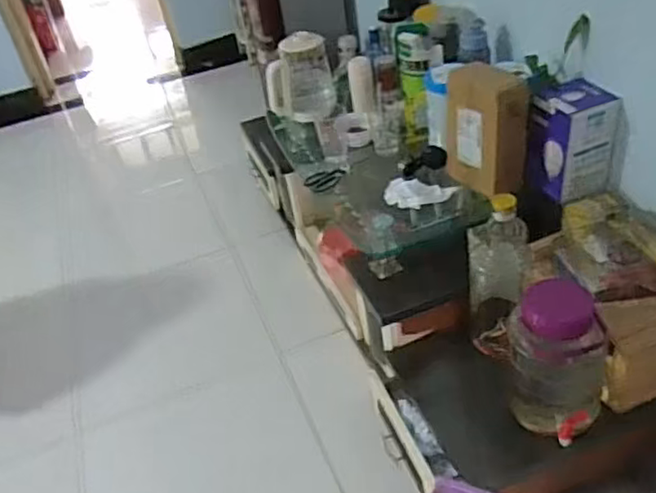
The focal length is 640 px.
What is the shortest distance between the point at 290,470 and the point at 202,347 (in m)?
0.51

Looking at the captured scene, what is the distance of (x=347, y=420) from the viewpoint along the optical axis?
1.63 metres

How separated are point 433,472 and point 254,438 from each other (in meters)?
0.56

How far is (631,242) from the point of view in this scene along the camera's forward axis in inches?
48.75

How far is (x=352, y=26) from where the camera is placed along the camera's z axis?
2.51 m

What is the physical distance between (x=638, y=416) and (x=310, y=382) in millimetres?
806

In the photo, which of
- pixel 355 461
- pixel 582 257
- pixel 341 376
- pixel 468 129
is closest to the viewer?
pixel 582 257

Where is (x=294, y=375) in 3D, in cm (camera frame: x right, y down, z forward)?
(-9.4, 35.7, 178.3)

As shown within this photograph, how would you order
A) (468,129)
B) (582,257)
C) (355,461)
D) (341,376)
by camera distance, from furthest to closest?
(341,376), (355,461), (468,129), (582,257)

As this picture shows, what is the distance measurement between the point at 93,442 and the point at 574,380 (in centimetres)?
123.7

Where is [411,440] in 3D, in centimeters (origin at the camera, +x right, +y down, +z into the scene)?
(17.4, 40.3, 133.8)

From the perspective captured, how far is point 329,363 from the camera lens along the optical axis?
1.75m

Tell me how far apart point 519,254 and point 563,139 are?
0.25 m

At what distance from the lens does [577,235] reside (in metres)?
1.27

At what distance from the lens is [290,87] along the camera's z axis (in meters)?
1.83

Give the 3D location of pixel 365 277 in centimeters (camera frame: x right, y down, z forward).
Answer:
(8.9, 7.2, 151.1)

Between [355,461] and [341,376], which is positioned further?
[341,376]

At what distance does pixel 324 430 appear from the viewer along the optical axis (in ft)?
5.38

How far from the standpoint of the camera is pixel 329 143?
1660mm

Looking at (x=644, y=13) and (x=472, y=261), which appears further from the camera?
(x=644, y=13)

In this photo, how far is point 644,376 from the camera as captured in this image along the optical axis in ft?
3.99

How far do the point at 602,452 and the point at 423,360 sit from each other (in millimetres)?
449

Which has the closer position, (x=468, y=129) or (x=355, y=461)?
(x=468, y=129)
